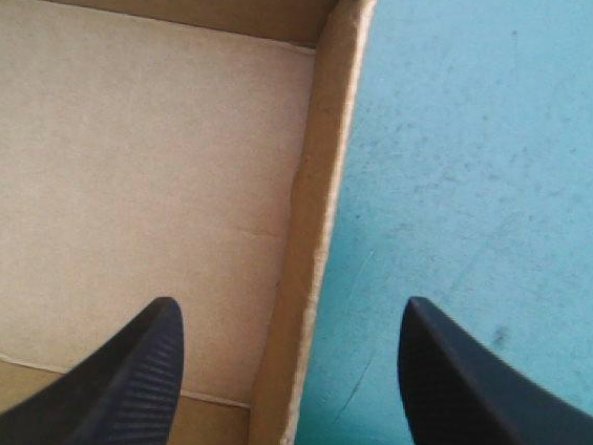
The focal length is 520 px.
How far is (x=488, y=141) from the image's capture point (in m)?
0.25

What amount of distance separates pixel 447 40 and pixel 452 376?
19.6 centimetres

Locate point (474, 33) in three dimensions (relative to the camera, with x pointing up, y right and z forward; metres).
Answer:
(0.089, 0.084, 0.245)

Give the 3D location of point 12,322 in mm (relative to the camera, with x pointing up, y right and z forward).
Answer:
(-48, -136, 250)

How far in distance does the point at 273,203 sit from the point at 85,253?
0.09 m

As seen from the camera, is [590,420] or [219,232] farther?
[219,232]

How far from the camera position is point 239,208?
0.25 m

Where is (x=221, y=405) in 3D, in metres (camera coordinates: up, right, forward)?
(-0.087, -0.036, 0.252)

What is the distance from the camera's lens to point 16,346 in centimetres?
25.0

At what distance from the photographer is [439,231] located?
0.25 meters

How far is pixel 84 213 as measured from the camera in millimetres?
248

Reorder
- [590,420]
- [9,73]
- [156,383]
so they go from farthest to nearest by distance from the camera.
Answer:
[9,73] → [156,383] → [590,420]

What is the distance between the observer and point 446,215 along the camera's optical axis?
0.817 feet

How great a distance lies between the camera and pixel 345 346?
25.2 cm

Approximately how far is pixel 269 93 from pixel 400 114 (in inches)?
2.50

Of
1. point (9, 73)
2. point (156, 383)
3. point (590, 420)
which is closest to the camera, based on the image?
point (590, 420)

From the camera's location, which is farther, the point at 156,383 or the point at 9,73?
the point at 9,73

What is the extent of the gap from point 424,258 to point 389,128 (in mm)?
64

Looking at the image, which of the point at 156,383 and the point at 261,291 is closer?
the point at 156,383

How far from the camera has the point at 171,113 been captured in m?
0.25

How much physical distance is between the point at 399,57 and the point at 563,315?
144 millimetres

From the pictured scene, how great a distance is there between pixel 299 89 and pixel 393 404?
156 millimetres

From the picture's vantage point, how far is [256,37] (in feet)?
0.80
